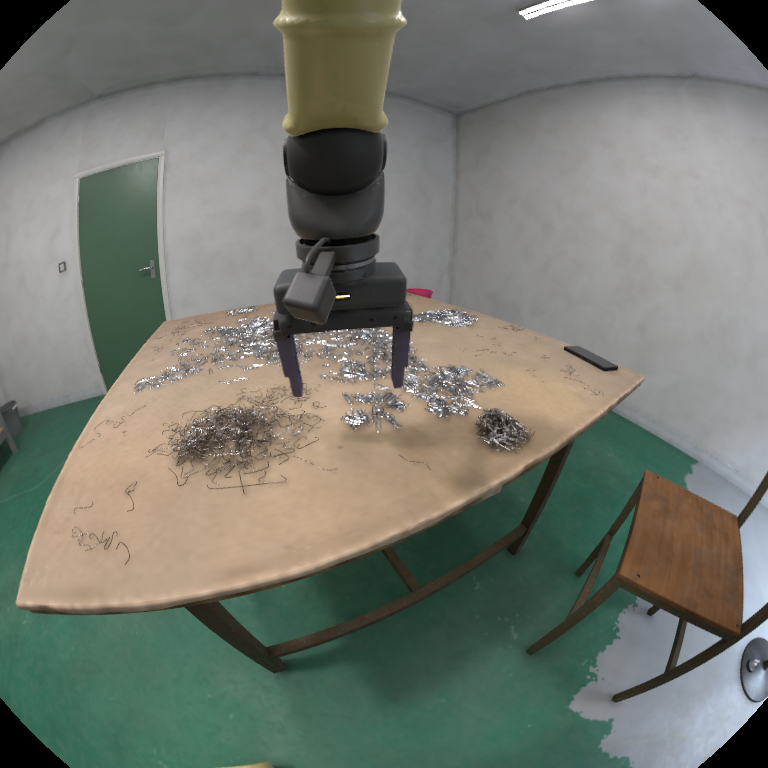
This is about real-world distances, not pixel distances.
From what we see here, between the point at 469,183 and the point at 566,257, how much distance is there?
1.448 m

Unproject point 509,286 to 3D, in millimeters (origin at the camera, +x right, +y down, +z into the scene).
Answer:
(1228, -954, 2643)

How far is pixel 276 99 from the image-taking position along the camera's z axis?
1.661 m

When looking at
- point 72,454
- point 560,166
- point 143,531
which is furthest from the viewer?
point 560,166

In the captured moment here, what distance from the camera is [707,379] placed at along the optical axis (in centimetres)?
115.7

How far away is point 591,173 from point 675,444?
7.110 feet

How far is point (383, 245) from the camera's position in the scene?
9.170 feet

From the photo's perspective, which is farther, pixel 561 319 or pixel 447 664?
pixel 561 319

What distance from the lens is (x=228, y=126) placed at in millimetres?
1608

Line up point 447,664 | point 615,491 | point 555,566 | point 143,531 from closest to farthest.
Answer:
point 143,531 < point 447,664 < point 555,566 < point 615,491

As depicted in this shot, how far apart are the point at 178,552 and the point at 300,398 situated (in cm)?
29.6

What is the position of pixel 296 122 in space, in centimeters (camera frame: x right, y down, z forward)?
(-5.5, -16.4, 13.1)

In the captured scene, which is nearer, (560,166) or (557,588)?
(557,588)

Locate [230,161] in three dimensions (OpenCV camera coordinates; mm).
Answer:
(-1286, -1864, 1780)

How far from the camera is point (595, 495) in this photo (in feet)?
3.811

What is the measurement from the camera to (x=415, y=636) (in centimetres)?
67.5

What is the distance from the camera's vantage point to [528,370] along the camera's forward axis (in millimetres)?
586

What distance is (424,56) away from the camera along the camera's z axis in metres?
1.345

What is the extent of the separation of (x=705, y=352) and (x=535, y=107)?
249.9cm

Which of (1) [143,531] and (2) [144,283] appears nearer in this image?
(1) [143,531]

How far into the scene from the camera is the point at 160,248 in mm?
1795

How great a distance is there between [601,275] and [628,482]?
1541 millimetres

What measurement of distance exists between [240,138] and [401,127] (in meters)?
1.615
